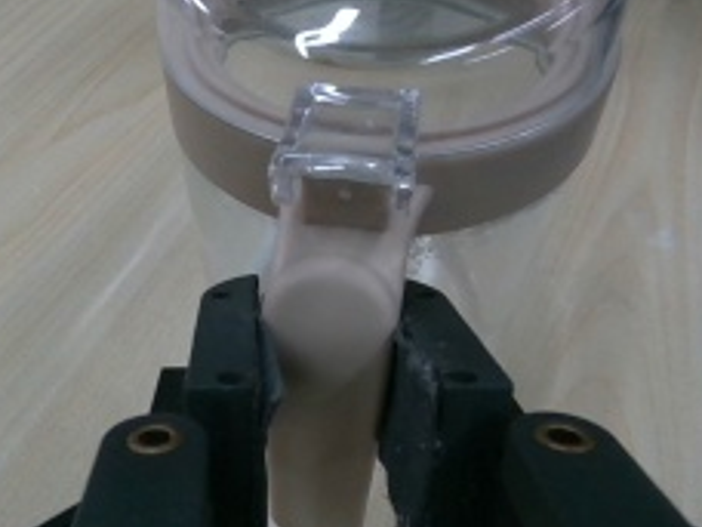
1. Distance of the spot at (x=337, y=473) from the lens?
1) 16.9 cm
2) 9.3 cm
2
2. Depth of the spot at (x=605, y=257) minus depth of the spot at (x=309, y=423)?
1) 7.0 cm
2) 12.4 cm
2
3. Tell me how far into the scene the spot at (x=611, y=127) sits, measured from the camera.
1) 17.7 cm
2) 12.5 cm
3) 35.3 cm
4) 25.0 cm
4
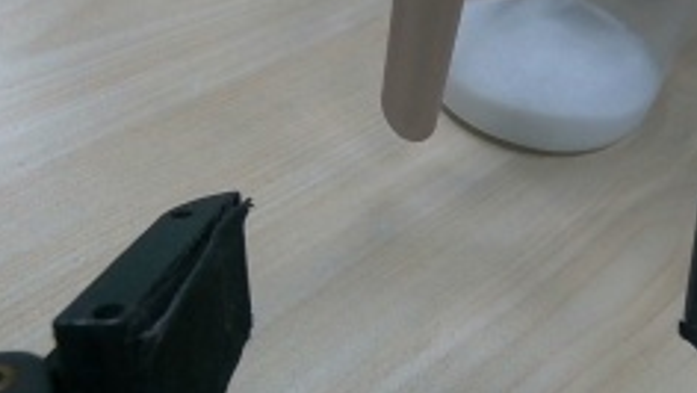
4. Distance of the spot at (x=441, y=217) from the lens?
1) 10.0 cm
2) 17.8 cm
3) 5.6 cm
2
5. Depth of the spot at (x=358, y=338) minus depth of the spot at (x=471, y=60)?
-2.7 cm
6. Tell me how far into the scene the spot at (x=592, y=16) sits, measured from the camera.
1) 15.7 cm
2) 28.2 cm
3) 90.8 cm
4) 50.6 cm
1
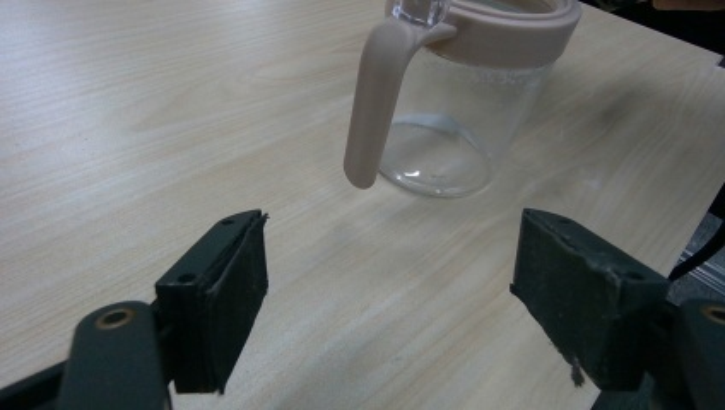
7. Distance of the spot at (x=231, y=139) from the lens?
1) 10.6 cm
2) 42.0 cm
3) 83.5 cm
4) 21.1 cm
4
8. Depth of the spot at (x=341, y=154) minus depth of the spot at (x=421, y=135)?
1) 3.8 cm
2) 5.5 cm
1
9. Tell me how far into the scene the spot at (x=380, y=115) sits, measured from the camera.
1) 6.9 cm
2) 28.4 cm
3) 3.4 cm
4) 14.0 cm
4
